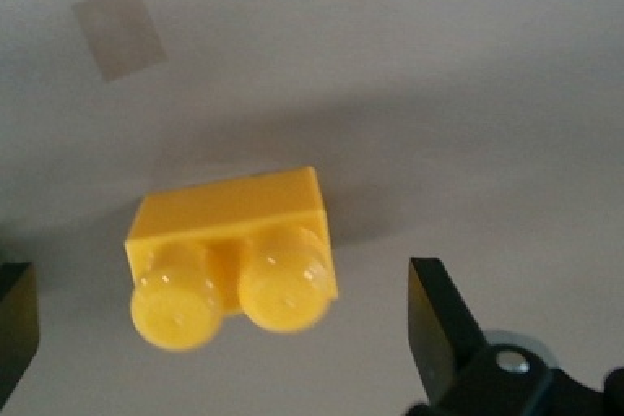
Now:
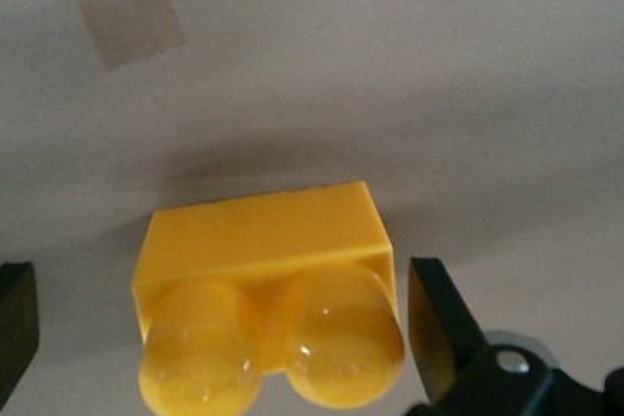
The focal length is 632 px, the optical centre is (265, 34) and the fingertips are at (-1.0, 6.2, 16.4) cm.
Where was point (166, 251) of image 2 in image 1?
[153, 219]
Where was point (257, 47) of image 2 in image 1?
[224, 61]
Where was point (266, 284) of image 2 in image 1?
[227, 241]
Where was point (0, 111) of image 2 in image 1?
[23, 116]
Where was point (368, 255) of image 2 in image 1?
[305, 218]
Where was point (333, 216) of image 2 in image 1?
[281, 191]
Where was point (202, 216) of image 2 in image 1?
[181, 195]
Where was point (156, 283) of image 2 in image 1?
[145, 242]
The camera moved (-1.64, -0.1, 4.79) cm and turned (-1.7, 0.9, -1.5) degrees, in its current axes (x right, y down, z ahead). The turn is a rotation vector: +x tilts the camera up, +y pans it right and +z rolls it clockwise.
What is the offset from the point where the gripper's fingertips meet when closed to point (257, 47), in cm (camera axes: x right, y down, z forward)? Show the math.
Match in image 1: (224, 61)
Lens distortion: small
Without the rotation = (224, 61) rotated by (1.7, -0.9, 1.5) degrees = (214, 41)
Parallax in x = 214 − 257 = -43 px
Pixels from centre = 214 − 265 = -51 px
Depth = (focal length × move right − pixels from centre × move ahead) ÷ parallax = (632 × (-1.64) − (-51) × 4.79) ÷ (-43) = (-1036.48 − (-244.29)) ÷ (-43) = -792.19 ÷ (-43) = 18.4 cm
Right of the camera = (x − centre x) × depth ÷ focal length = (257 − 265) × 18.4 ÷ 632 = -0.2 cm
Down from the camera = (y − centre y) × depth ÷ focal length = (47 − 34) × 18.4 ÷ 632 = 0.4 cm
Offset = (right, down, depth) − fingertips = (-0.2, 0.4, 18.4) − (-1.0, 6.2, 16.4) = (0.8, -5.8, 2.0) cm
Would closing now pinch that exact spot? no
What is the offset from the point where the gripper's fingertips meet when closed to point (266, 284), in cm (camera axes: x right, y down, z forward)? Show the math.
Match in image 1: (227, 241)
Lens distortion: small
Without the rotation = (227, 241) rotated by (1.7, -0.9, 1.5) degrees = (212, 219)
Parallax in y = 219 − 284 = -65 px
Pixels from centre = 219 − 34 = 185 px
Depth = (focal length × move down − pixels from centre × move ahead) ÷ parallax = (632 × (-0.1) − 185 × 4.79) ÷ (-65) = (-63.2 − 886.15) ÷ (-65) = -949.35 ÷ (-65) = 14.6 cm
Right of the camera = (x − centre x) × depth ÷ focal length = (266 − 265) × 14.6 ÷ 632 = 0.0 cm
Down from the camera = (y − centre y) × depth ÷ focal length = (284 − 34) × 14.6 ÷ 632 = 5.8 cm
Offset = (right, down, depth) − fingertips = (0.0, 5.8, 14.6) − (-1.0, 6.2, 16.4) = (1.0, -0.4, -1.8) cm
Would closing now pinch that exact spot? yes
